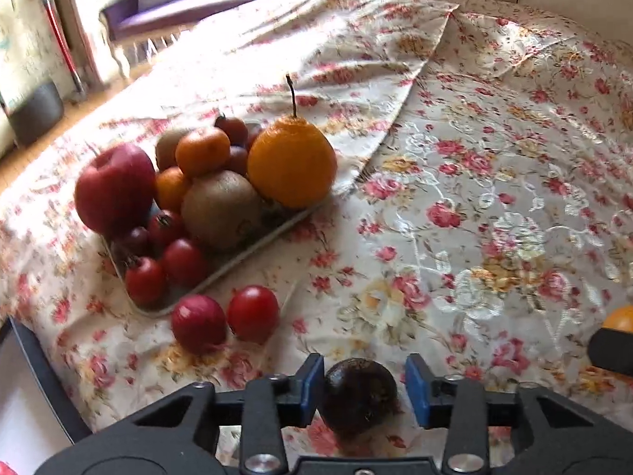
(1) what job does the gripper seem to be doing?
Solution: picking up or sorting fruit
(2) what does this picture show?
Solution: a gripper holds its jaws around a dark round fruit on a floral cloth, near a tray piled with assorted fruit.
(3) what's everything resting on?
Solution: a floral patterned cloth
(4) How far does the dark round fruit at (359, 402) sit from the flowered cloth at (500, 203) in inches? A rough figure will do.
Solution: 7 inches
